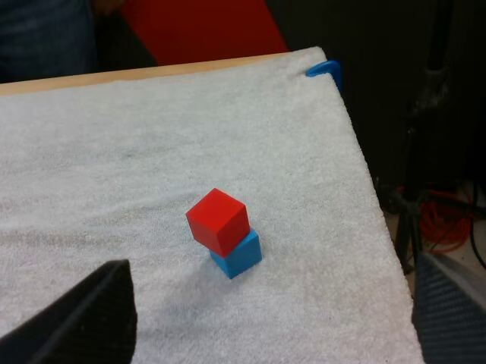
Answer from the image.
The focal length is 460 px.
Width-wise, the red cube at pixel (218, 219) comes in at 51 millimetres.
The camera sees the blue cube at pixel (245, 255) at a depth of 429 millimetres.
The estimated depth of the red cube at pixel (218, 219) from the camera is 398 millimetres.
